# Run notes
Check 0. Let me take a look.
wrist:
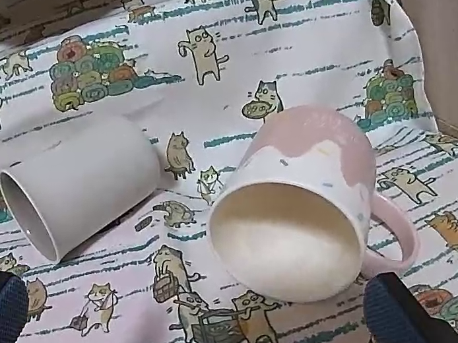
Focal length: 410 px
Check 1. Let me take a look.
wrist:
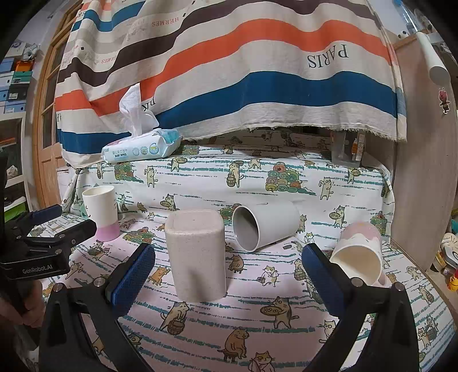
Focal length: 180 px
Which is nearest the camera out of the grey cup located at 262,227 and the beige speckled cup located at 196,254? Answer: The beige speckled cup.
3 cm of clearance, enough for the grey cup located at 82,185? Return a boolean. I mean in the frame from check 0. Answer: False
